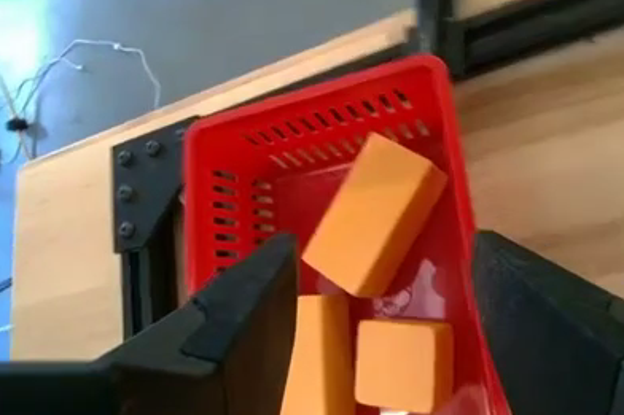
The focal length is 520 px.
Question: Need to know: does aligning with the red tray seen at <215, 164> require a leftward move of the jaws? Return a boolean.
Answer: true

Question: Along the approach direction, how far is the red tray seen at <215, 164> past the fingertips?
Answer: The red tray seen at <215, 164>: 120 millimetres.

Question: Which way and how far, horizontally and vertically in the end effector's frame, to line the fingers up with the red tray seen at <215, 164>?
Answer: It's 68 millimetres to the left and 21 millimetres down.

